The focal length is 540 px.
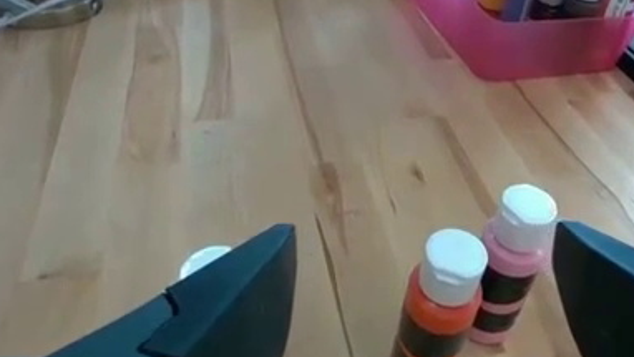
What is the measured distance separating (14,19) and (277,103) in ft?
0.859

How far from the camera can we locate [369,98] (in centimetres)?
48.2

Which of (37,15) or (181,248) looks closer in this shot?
(181,248)

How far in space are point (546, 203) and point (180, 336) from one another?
218 mm

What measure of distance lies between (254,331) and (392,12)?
1.898ft

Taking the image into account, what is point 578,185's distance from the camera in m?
0.404

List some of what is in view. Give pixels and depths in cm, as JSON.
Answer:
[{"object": "orange bottle", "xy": [440, 312], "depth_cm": 23.1}]

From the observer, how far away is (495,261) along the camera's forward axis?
259 mm

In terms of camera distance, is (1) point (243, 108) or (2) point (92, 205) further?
(1) point (243, 108)

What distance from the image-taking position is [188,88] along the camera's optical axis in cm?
48.1

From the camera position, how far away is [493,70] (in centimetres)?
50.0

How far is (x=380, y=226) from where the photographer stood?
0.367 meters

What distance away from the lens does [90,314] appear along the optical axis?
315 mm

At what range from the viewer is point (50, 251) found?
0.347m

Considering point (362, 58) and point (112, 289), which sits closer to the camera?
point (112, 289)

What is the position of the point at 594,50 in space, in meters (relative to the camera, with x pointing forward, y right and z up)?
(0.509, 0.279, 0.129)

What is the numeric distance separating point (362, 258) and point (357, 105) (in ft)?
0.557

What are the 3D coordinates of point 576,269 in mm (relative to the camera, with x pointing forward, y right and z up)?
(92, 47, -16)
